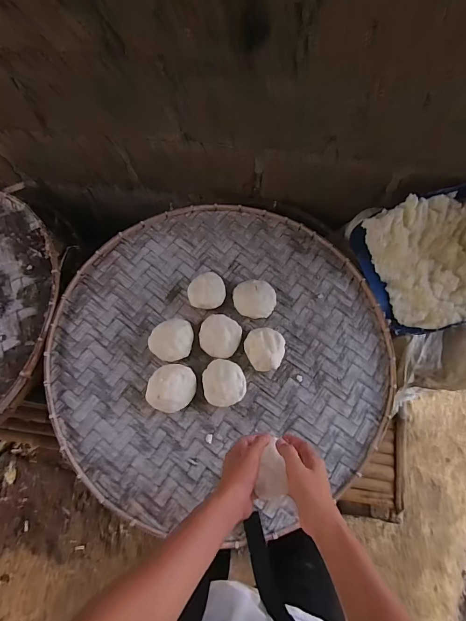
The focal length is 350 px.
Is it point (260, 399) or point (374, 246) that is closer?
point (260, 399)

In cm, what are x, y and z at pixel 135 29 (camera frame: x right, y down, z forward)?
(-15.8, -45.4, 56.7)

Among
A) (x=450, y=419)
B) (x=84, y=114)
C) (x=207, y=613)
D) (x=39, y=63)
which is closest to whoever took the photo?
(x=207, y=613)

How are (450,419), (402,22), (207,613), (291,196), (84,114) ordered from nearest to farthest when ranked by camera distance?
(207,613) < (402,22) < (84,114) < (291,196) < (450,419)

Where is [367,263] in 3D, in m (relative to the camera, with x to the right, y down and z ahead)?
(0.314, -0.111, 0.820)

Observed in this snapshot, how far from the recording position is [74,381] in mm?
710

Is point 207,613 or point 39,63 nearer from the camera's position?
point 207,613

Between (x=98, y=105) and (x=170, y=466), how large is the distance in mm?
731

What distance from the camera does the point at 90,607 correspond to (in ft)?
1.169

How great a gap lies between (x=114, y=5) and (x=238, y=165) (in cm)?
37.2

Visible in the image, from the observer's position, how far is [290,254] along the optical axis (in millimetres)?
854

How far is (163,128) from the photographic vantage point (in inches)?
29.58

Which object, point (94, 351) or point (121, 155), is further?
point (121, 155)

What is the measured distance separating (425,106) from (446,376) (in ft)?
1.963

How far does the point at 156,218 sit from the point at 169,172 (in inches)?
4.84

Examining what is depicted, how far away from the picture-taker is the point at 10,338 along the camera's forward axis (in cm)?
73.9

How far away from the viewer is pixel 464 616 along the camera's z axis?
1169mm

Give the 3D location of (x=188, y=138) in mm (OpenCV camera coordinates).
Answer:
(-97, -379, 773)

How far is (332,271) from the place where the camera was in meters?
0.833

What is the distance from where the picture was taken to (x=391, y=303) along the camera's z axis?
794 millimetres

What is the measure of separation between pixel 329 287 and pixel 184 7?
1.892 ft

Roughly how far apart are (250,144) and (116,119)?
28.6cm

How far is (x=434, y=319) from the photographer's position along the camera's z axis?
2.398 feet
